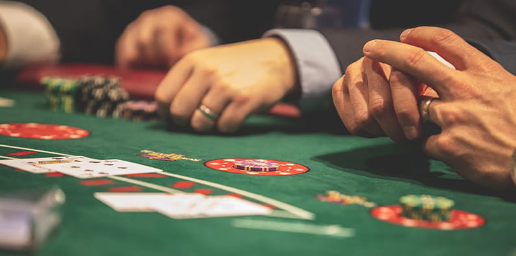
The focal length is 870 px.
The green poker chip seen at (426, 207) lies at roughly 66.1 centimetres from the camera.
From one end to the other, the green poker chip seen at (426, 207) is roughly 3.9 centimetres.
